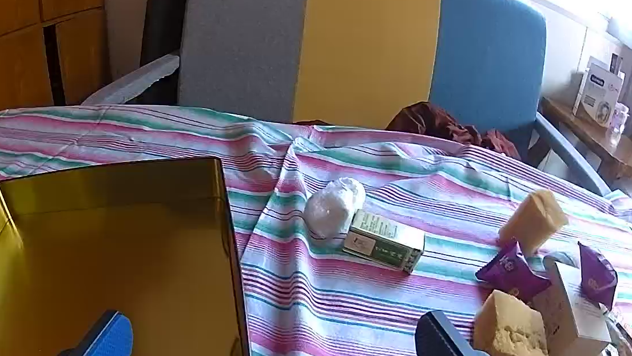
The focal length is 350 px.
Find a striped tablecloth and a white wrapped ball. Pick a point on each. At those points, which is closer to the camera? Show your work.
Striped tablecloth: pixel (366, 351), depth ≈ 24.1 cm
White wrapped ball: pixel (334, 205), depth ≈ 33.8 cm
Comparison: 24.1 < 33.8
Answer: striped tablecloth
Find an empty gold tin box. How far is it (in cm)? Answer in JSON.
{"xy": [108, 295], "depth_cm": 27.1}
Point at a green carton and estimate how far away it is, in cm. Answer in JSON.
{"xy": [386, 247], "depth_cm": 30.7}
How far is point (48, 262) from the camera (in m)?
0.293
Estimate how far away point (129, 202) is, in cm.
36.9
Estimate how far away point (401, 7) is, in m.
0.812
